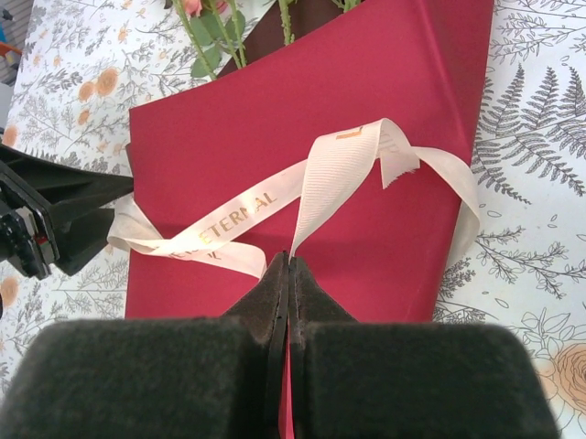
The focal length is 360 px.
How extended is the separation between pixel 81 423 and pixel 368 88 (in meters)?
0.254

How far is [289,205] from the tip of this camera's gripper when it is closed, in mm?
115

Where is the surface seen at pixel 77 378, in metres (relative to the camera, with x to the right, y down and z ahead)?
(-0.019, 0.014, 0.032)

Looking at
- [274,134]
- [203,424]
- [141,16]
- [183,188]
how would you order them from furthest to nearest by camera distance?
1. [141,16]
2. [183,188]
3. [274,134]
4. [203,424]

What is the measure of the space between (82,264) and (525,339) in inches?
13.61

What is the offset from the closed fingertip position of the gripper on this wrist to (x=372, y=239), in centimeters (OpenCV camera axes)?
(5.3, -0.5, 9.1)

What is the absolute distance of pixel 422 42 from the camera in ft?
0.782

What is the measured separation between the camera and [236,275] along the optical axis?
265mm

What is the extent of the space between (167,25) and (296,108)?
0.911 feet

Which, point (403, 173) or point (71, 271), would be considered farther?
point (71, 271)

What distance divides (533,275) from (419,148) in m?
0.112

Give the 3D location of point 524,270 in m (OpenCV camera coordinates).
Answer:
(0.148, 0.034, 0.231)

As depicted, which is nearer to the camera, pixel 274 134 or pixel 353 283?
pixel 353 283

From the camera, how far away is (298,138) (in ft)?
0.864

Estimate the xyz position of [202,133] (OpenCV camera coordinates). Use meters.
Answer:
(-0.076, -0.070, 0.298)

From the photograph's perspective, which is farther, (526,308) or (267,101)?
(267,101)

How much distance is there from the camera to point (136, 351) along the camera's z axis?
0.108 feet

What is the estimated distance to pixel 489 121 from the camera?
0.257m

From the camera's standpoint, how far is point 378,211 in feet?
0.792

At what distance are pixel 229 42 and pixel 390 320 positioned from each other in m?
0.317

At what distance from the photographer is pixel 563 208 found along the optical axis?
0.748 feet

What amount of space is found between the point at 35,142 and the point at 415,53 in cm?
53.1

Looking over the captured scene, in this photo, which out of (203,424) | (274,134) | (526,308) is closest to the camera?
(203,424)

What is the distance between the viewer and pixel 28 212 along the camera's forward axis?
250mm

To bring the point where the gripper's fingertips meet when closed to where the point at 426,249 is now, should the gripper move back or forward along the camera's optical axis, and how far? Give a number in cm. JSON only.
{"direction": "forward", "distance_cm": 8.3}

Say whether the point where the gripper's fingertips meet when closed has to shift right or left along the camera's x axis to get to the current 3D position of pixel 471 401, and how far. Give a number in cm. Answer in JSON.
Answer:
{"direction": "right", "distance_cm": 1.7}

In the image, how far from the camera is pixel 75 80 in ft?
1.640
